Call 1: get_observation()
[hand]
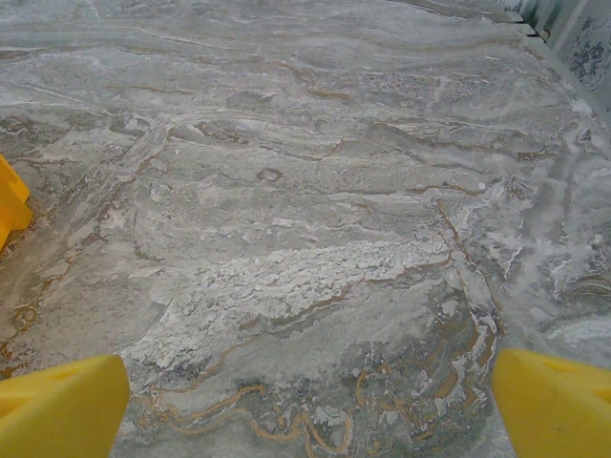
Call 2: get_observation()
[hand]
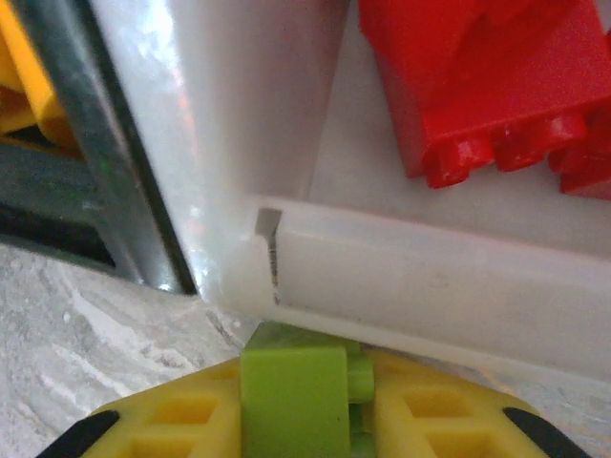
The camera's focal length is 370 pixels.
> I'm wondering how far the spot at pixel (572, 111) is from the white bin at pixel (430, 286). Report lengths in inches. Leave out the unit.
1.6
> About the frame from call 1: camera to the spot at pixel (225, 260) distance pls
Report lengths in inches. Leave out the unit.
7.2
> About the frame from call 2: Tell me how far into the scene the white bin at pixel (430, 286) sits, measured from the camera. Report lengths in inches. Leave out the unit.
2.1
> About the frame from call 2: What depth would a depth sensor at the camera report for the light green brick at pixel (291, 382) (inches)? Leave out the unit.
2.7
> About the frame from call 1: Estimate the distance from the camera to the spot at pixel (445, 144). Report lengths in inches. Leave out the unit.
9.4
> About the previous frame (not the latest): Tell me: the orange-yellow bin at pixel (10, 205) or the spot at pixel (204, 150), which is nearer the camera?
orange-yellow bin at pixel (10, 205)
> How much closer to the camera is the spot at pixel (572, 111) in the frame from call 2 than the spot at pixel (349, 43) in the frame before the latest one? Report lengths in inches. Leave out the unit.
10.1
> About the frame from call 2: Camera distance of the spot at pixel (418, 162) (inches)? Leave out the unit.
3.0
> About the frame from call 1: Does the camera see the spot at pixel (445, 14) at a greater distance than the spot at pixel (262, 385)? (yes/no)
Yes
